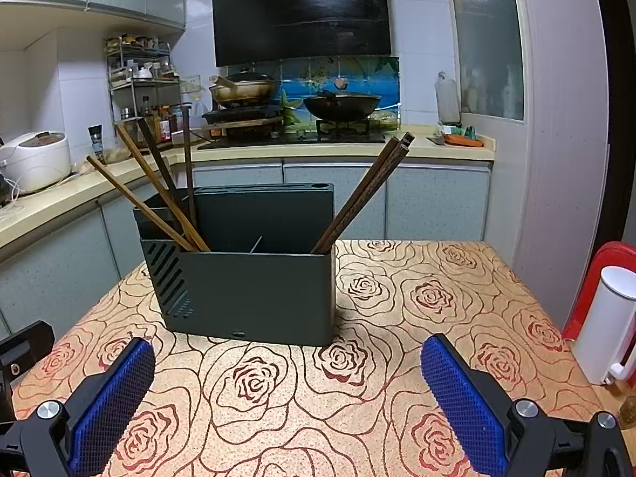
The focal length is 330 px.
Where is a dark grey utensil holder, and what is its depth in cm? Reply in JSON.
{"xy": [259, 287], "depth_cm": 33.3}
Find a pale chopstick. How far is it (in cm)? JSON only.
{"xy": [121, 187], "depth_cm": 28.8}
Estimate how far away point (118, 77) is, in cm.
123.6
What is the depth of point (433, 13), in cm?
120.1
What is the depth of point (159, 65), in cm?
141.4
